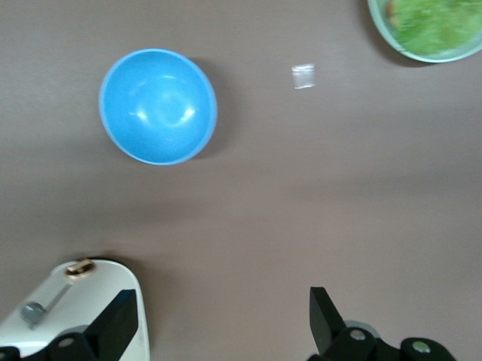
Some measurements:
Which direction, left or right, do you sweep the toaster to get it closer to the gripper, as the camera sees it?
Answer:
right
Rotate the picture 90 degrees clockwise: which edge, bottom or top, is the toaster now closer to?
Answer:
top
